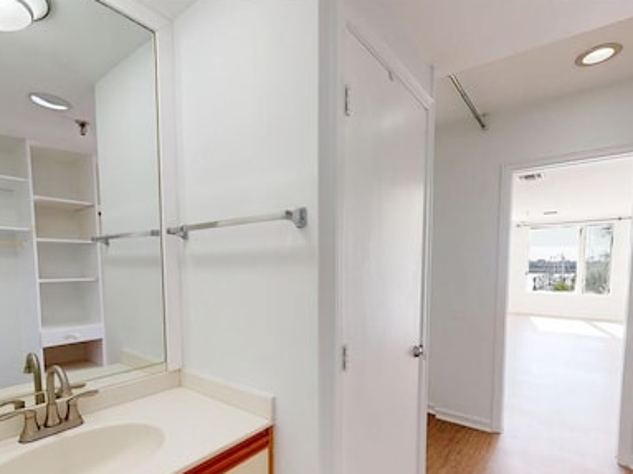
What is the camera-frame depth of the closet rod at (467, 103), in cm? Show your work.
Opposite edges: (450, 74), (486, 128)
True span parallel to the image plane ~ 45.1 cm
Apparent span = sqrt((486 - 450)**2 + (128 - 74)**2) = 65 px
Focal length ~ 340 px
Depth = focal length * true span / apparent span = 340 * 45.1 / 65 = 235.9 cm
